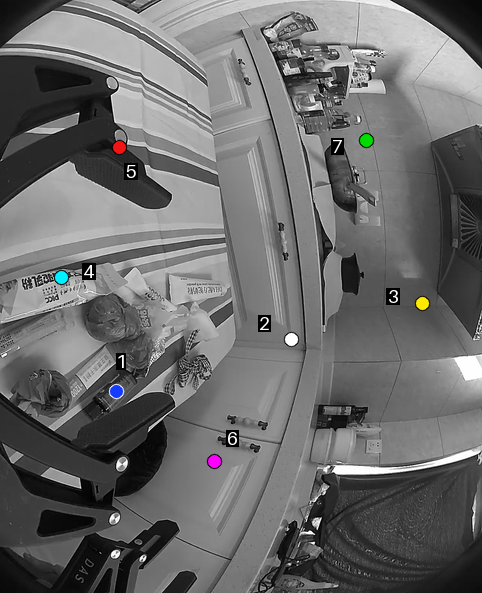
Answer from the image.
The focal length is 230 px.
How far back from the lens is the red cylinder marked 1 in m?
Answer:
0.205 m.
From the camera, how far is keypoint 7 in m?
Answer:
0.802 m.
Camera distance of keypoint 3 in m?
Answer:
1.030 m.
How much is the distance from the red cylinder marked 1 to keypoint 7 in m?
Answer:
1.359 m.
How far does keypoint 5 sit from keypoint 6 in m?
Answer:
0.642 m.
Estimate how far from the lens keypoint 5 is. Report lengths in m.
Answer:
0.062 m.
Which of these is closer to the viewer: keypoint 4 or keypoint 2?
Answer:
Keypoint 4.
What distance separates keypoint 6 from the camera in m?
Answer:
0.487 m.
